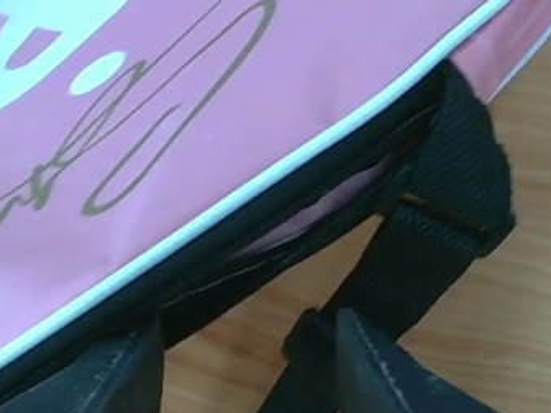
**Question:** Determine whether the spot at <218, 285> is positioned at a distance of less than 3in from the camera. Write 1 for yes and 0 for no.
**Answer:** 0

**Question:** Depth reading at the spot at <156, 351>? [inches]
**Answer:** 5.3

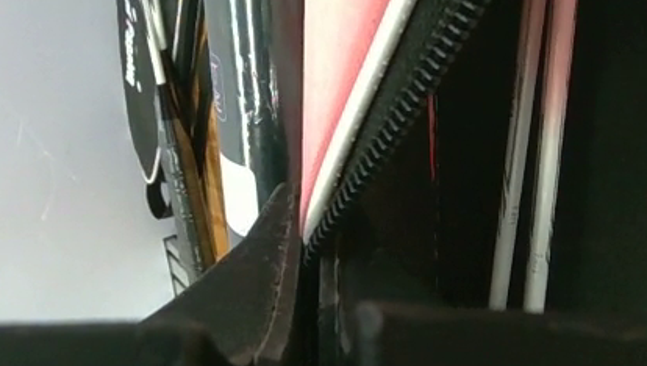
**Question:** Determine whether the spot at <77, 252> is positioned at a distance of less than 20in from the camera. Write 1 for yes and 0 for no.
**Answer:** 0

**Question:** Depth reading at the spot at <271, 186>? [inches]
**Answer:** 13.2

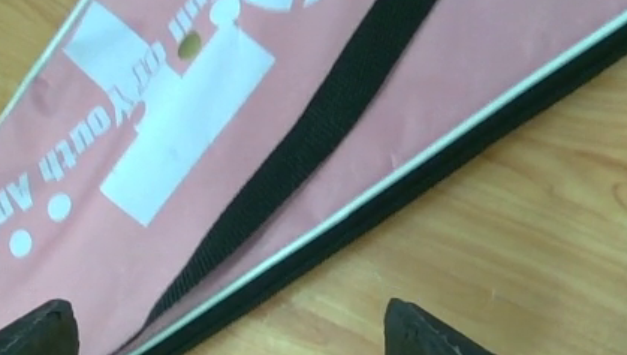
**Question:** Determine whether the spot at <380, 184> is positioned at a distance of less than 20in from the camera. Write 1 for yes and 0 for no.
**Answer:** 1

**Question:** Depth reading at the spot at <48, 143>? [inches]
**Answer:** 10.8

